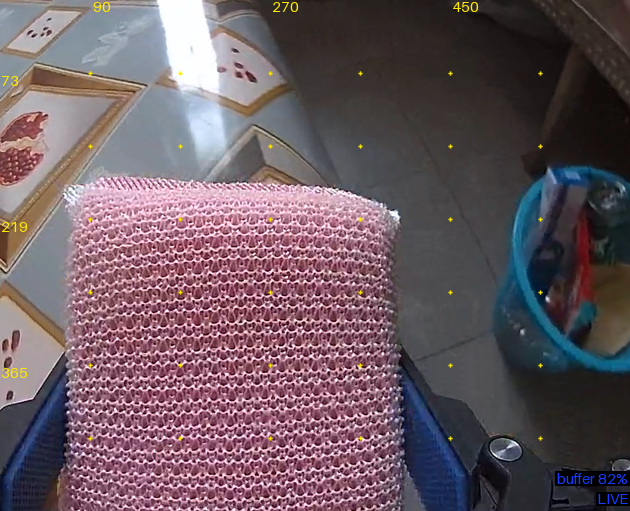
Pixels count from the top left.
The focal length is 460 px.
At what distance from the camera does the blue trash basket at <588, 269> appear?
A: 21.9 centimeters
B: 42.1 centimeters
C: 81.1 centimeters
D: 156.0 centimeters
B: 42.1 centimeters
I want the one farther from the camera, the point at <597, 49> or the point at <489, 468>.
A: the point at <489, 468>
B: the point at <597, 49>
B: the point at <597, 49>
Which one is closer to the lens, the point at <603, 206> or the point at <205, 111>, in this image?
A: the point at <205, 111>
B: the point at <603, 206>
A: the point at <205, 111>
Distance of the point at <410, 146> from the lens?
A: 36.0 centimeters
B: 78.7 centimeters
B: 78.7 centimeters
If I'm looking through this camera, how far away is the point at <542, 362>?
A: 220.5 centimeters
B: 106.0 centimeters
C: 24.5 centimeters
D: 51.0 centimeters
D: 51.0 centimeters
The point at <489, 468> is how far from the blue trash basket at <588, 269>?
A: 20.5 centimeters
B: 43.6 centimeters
B: 43.6 centimeters
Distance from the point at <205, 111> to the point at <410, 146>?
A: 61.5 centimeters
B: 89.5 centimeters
A: 61.5 centimeters
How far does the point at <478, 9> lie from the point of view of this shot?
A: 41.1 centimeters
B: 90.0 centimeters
B: 90.0 centimeters
